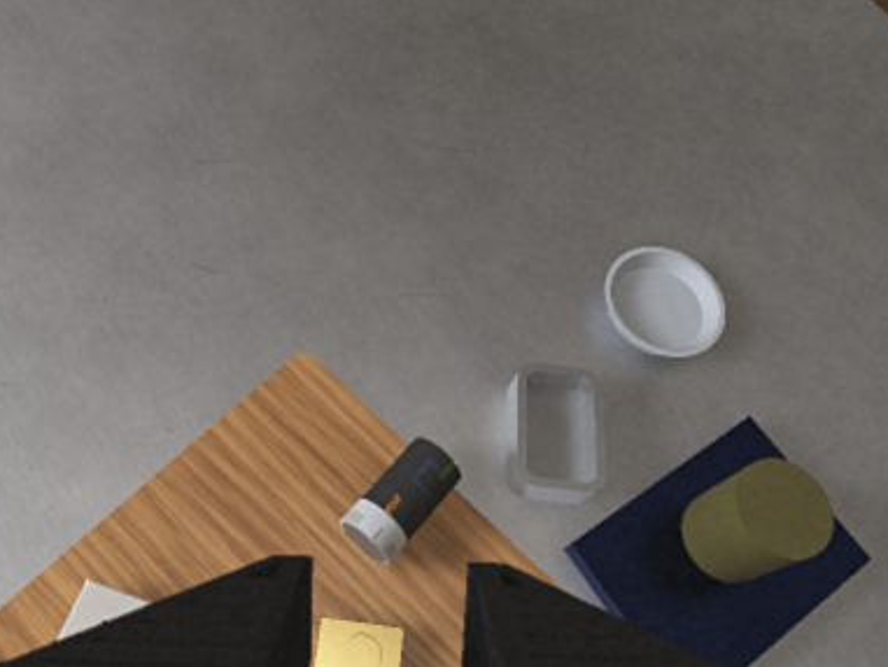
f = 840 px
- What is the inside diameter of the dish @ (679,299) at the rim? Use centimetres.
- approx. 7.1 cm
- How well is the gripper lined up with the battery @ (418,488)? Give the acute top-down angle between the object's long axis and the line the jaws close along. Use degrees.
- approx. 52 degrees
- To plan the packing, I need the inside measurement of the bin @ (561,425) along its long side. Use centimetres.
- approx. 6.3 cm
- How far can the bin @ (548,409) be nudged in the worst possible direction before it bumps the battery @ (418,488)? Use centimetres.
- approx. 3.1 cm
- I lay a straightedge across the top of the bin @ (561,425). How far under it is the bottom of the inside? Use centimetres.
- approx. 1.9 cm
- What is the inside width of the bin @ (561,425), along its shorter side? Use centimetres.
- approx. 3.9 cm
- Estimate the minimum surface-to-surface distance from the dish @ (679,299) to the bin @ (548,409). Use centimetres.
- approx. 4.1 cm
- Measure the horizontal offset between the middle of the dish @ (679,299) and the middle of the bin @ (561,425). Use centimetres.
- approx. 12.0 cm
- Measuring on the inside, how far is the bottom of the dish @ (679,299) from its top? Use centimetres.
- approx. 1.1 cm
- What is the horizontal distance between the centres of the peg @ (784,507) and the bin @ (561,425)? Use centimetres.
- approx. 10.7 cm
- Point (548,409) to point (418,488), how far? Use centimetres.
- approx. 10.5 cm
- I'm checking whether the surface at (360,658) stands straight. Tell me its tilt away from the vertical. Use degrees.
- approx. 89 degrees
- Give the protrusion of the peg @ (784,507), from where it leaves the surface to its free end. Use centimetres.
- approx. 6.0 cm
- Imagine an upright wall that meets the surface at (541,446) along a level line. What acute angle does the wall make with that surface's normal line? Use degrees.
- approx. 0 degrees
